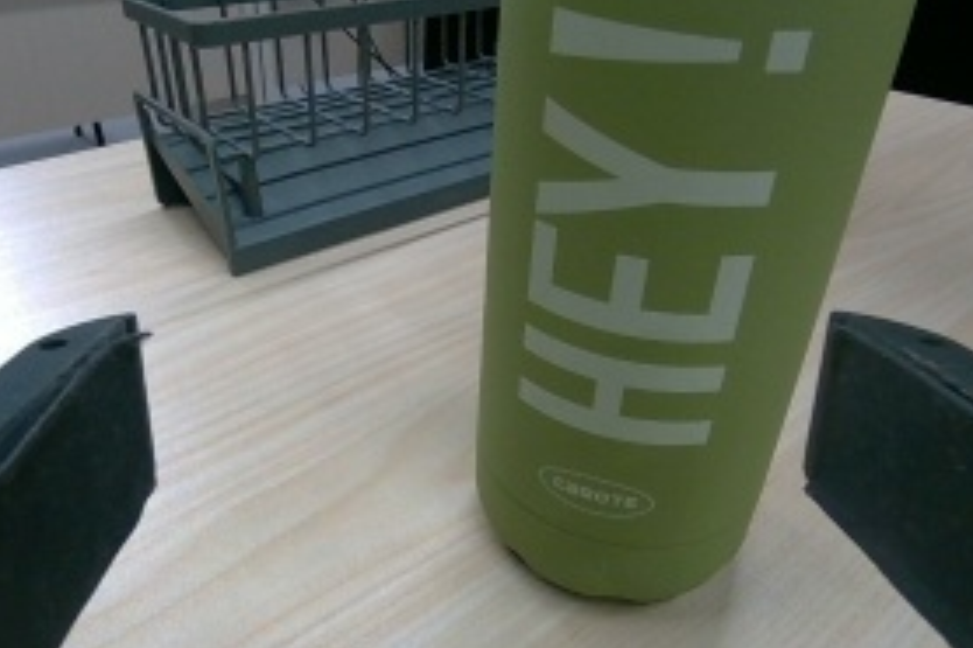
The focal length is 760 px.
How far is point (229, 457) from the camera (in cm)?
22.5
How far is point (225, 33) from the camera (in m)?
0.28
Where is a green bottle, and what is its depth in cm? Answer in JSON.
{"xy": [694, 222], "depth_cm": 12.4}
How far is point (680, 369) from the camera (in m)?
0.14
